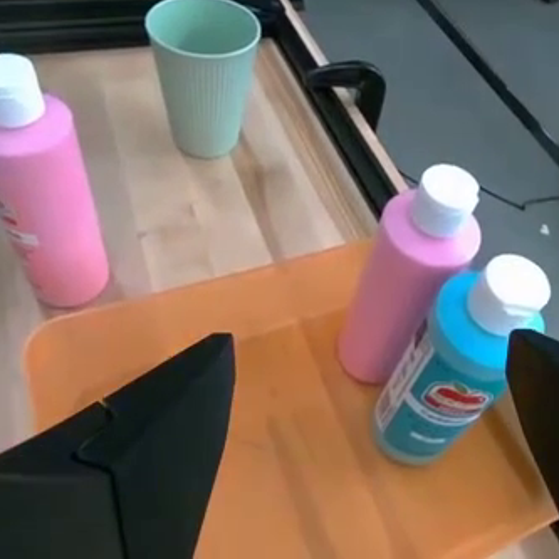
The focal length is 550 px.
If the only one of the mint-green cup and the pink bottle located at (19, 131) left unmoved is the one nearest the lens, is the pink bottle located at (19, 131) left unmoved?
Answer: Yes.
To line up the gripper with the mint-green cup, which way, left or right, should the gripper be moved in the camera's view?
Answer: Left.
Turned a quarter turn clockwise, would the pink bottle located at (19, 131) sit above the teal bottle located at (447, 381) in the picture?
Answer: Yes.
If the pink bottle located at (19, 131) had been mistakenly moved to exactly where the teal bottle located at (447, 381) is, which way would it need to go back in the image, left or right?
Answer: Left.
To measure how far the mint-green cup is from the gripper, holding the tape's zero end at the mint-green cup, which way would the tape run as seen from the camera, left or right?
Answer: Right.
